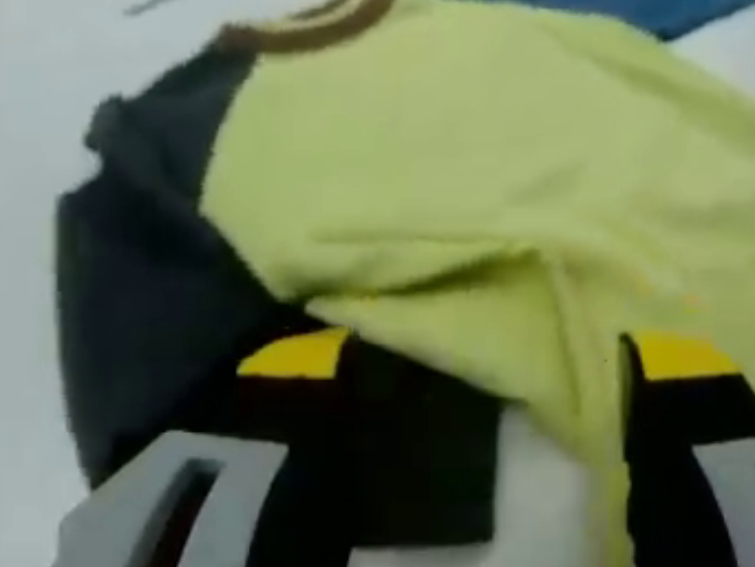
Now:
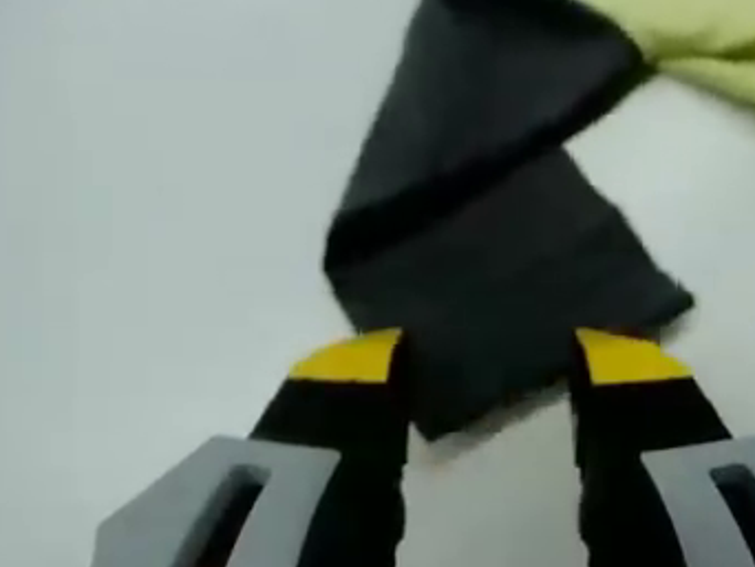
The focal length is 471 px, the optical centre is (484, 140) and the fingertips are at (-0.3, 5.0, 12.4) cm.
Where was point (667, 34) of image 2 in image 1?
[310, 271]
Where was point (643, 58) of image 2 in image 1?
[281, 304]
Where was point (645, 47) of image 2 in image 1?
[280, 291]
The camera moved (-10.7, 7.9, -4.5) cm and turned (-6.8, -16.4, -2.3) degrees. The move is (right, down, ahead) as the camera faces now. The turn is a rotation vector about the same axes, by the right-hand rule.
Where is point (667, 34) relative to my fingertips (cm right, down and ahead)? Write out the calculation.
Same point in image 1: (310, 271)
Lens distortion: too large to triangulate
Depth by eye ~ 21.4 cm
Right of the camera ~ 9.0 cm
Down from the camera ~ -5.2 cm
Offset = (right, down, depth) - fingertips = (9.0, -5.2, 21.4) - (-0.3, 5.0, 12.4) = (9.3, -10.2, 9.0) cm
Between the fingers? no
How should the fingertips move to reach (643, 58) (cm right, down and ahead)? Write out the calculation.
Same point in image 1: (281, 304)
Lens distortion: too large to triangulate
Depth by eye ~ 21.2 cm
Right of the camera ~ 7.5 cm
Down from the camera ~ -3.9 cm
Offset = (right, down, depth) - fingertips = (7.5, -3.9, 21.2) - (-0.3, 5.0, 12.4) = (7.8, -8.9, 8.8) cm
Between the fingers? no
